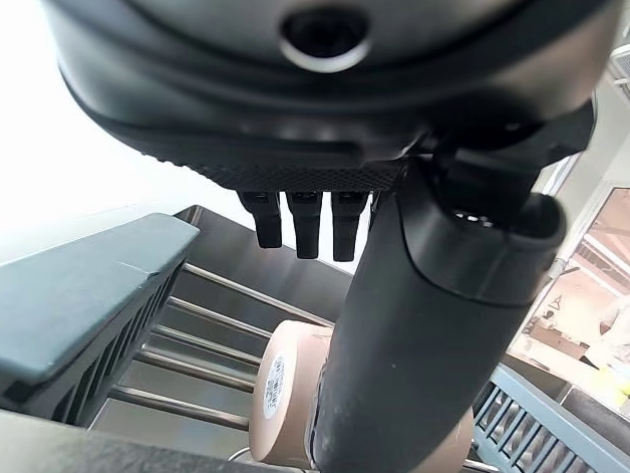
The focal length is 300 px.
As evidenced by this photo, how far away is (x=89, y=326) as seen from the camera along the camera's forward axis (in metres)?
0.096

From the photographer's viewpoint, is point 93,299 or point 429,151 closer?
point 429,151

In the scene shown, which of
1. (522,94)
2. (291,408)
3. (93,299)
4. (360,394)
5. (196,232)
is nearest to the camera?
(522,94)

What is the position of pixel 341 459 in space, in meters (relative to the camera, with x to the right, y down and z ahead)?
(0.008, 0.069, 0.091)

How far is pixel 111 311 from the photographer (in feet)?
0.354

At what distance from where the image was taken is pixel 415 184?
2.34 inches

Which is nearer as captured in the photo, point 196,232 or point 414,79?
point 414,79

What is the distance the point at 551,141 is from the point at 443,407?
6.3cm

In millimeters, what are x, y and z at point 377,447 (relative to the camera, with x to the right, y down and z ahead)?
(18, 60, 83)

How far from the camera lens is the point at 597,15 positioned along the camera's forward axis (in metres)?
0.039

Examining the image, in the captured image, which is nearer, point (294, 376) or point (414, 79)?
point (414, 79)

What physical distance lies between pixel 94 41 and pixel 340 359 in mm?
82

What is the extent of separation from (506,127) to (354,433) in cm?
8.5

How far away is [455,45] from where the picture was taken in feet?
0.147

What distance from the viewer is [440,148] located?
57mm

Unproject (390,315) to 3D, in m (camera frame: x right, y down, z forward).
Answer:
(0.017, 0.018, 0.066)

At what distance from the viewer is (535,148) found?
52mm

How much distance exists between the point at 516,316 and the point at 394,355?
0.088 ft

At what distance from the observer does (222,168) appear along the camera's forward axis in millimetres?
78

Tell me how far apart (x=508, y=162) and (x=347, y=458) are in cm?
9.2

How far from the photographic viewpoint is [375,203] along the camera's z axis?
0.106 m

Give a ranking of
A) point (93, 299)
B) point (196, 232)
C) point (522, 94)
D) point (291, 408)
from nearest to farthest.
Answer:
1. point (522, 94)
2. point (93, 299)
3. point (291, 408)
4. point (196, 232)

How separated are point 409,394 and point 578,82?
2.79 inches
